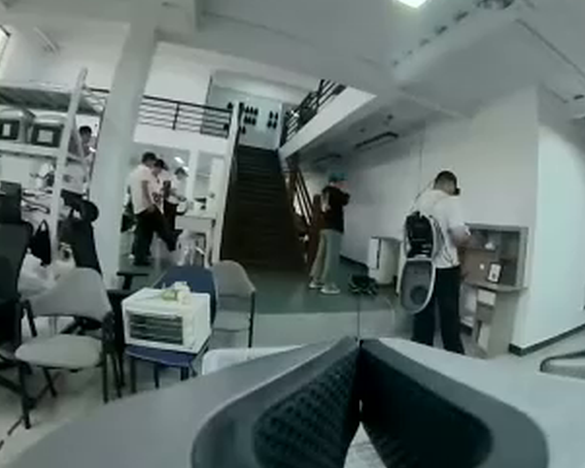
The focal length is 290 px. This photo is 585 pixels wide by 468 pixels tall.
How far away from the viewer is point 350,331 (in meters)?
2.815

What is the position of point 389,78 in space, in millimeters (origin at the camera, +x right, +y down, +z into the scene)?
(973, -1625, 2670)

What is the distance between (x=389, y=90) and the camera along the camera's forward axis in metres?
2.690

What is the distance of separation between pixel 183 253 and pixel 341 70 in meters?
3.239

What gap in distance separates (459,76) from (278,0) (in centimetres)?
194.8

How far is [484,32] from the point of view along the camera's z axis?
149.5 cm

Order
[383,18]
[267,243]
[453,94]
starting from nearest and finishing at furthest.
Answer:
[383,18] → [453,94] → [267,243]

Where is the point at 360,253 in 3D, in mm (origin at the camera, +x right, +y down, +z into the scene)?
(1240, 373, 5311)

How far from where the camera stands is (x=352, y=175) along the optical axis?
574.4 centimetres

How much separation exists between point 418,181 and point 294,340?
2.769 meters

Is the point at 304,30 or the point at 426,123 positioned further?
the point at 426,123

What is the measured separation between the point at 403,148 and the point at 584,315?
3.592 metres

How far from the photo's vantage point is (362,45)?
2.341 metres

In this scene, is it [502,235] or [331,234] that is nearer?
[502,235]

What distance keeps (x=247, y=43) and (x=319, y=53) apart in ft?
2.245

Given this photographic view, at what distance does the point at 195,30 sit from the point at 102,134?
1161mm

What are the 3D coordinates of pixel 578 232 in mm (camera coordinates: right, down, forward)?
(3270, 71, 2434)

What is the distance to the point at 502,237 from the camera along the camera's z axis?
8.205ft

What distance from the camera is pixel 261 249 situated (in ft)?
16.483

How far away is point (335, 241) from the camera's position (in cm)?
352.3

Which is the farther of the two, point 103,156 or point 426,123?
point 426,123

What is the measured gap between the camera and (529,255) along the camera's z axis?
2269 millimetres

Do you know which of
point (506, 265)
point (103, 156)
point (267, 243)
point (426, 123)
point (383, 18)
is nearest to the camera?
point (383, 18)
